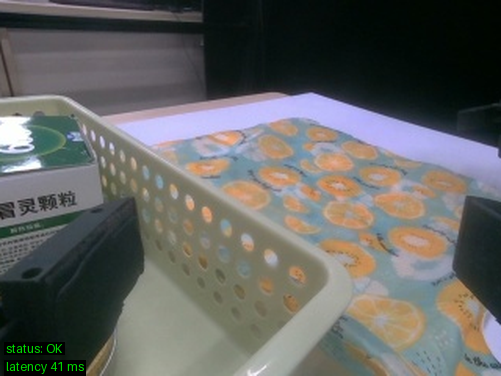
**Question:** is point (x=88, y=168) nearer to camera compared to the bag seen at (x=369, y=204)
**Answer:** yep

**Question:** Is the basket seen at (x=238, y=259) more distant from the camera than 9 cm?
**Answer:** yep

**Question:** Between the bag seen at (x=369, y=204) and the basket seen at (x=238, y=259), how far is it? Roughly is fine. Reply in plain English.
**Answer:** That's roughly 21 cm.

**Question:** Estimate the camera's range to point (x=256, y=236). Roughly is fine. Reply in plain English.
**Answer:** It's about 16 cm away.

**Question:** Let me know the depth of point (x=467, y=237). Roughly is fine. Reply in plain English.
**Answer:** 9 cm from the camera.

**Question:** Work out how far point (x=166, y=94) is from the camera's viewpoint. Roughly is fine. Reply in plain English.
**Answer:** I'd say 159 cm.

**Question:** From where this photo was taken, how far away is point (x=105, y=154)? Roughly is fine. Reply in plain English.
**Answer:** Roughly 25 cm from the viewpoint.

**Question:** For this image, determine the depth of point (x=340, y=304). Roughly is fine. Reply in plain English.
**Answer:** That's 11 cm.

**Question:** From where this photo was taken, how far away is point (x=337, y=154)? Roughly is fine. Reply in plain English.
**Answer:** Close to 43 cm.

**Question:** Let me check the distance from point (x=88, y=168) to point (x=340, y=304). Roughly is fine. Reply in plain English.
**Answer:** Around 16 cm, point to point.

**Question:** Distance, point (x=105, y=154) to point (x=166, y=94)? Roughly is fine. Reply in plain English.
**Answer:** roughly 143 cm

